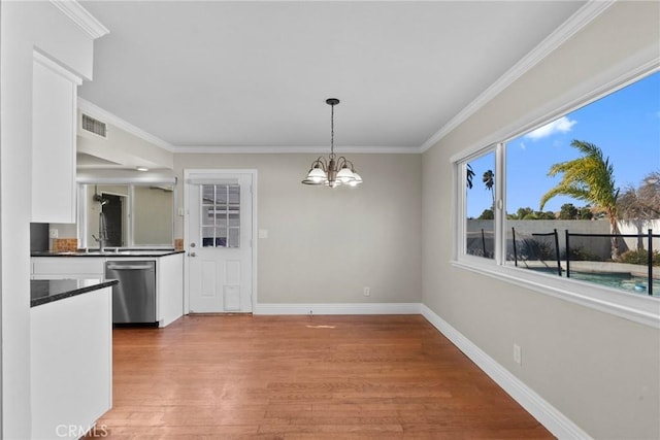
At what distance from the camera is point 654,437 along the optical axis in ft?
4.96

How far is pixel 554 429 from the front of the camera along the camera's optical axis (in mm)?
2098

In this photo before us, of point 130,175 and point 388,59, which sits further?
point 130,175

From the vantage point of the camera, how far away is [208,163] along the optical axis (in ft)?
16.2

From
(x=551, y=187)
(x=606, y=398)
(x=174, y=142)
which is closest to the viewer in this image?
(x=606, y=398)

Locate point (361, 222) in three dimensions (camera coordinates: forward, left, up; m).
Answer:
(4.95, -0.45, -0.03)

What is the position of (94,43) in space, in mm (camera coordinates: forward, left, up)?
(2148, 1461, 1093)

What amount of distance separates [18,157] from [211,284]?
3677mm

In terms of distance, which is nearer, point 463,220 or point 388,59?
point 388,59

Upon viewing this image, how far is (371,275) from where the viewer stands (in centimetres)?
494

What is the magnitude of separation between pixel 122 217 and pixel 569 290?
5.36 m

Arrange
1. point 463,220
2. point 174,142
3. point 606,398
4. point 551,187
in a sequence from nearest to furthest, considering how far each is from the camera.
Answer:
point 606,398, point 551,187, point 463,220, point 174,142

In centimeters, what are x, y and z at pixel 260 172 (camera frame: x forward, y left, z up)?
(493, 99, 67)

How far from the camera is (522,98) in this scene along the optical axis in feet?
7.99

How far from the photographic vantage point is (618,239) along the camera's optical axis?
1812 millimetres

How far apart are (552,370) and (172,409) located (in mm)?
2502

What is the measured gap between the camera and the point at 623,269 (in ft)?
5.82

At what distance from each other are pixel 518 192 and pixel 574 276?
804 millimetres

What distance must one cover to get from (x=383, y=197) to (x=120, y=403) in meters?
3.73

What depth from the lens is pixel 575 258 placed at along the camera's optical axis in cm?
211

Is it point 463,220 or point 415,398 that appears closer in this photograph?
point 415,398

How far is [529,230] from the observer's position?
257 centimetres

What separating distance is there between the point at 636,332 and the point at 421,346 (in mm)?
2213
